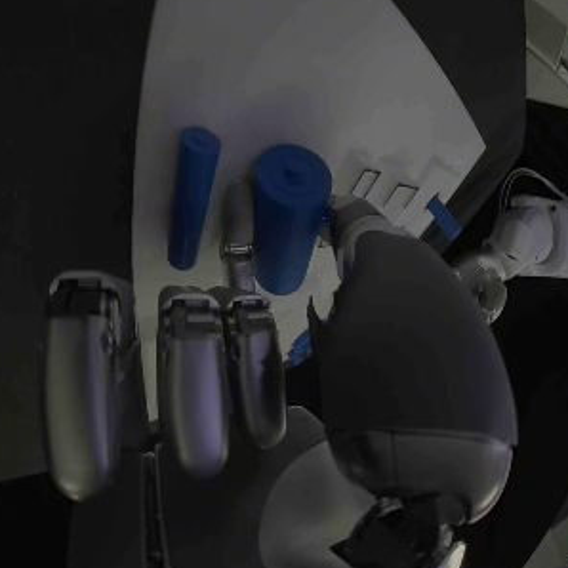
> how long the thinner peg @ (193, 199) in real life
Looks like 49 millimetres.
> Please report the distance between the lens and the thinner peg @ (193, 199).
Depth: 85 millimetres.
